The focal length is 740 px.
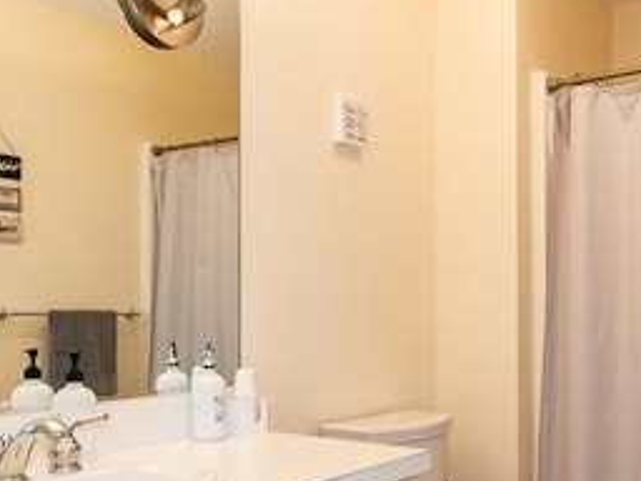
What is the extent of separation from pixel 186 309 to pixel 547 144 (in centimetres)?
130

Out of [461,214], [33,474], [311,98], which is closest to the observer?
[33,474]

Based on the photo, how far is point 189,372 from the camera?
1.73m

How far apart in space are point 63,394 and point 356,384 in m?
0.85

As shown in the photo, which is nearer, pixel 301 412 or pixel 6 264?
pixel 6 264

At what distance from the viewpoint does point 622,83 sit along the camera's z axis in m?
2.51

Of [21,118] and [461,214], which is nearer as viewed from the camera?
[21,118]

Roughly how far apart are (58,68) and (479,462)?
5.29 feet

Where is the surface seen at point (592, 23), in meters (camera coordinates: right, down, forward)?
(1.08, -0.85, 2.88)

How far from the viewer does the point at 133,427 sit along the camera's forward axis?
162 cm

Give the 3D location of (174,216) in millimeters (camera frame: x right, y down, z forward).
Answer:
(-317, -47, 1761)

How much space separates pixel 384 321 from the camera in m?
2.23

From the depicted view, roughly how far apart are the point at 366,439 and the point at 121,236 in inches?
31.0

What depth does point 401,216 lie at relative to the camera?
232 centimetres

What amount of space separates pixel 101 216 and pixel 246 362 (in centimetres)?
48

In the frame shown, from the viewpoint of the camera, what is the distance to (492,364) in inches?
90.7

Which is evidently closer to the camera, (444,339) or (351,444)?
(351,444)

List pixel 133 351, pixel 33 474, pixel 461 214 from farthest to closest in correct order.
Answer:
pixel 461 214
pixel 133 351
pixel 33 474

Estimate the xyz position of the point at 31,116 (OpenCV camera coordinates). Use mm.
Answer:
(-540, -230, 1562)

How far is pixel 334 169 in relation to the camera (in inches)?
82.5

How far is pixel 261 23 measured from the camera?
1944mm

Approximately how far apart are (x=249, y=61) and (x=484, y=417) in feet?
4.19

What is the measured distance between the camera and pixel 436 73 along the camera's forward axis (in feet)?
8.18
